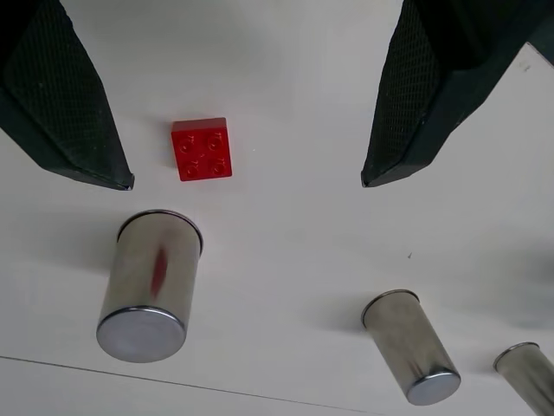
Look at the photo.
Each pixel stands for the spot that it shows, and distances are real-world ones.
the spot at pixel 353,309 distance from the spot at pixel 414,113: 28 centimetres
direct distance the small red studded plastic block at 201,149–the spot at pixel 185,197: 5 centimetres
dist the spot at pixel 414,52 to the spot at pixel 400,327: 27 centimetres
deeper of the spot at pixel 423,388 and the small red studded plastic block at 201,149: The spot at pixel 423,388
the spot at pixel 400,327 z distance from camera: 29 centimetres
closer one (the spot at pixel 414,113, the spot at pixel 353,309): The spot at pixel 414,113
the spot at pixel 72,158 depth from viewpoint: 7 centimetres
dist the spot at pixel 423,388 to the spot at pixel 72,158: 28 centimetres
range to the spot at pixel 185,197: 23 centimetres
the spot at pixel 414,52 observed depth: 6 centimetres
